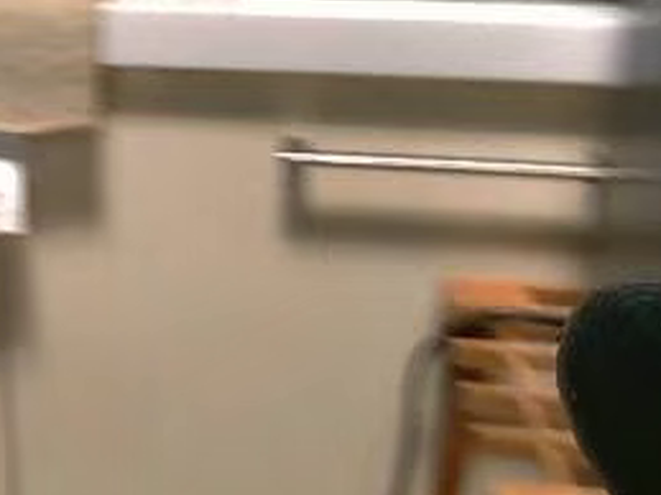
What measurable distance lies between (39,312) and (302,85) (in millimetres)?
233

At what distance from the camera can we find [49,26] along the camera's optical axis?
56.5 centimetres

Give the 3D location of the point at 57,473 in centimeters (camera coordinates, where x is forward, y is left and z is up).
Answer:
(72.4, 19.5, -16.2)

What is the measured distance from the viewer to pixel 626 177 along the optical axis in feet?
1.899

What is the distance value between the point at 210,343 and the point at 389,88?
0.204m

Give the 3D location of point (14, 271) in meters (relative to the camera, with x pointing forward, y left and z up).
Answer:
(0.658, 0.207, -0.017)

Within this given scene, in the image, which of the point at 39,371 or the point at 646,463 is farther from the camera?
the point at 39,371

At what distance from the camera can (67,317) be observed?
670mm

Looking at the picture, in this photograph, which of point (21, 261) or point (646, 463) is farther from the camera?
point (21, 261)

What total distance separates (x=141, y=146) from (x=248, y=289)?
0.114 meters

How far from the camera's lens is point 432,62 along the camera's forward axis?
1.913 feet

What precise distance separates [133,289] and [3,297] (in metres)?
0.089

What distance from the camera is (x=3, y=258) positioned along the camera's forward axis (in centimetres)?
65.4

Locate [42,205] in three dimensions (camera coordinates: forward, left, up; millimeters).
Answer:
(637, 182, 26)

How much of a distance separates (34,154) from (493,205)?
0.278 meters

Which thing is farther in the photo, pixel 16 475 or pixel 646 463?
pixel 16 475

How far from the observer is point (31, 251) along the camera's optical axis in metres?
0.651

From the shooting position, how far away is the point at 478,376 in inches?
24.36

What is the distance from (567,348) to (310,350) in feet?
1.868

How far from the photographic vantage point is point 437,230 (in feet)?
2.088

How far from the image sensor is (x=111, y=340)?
676 mm
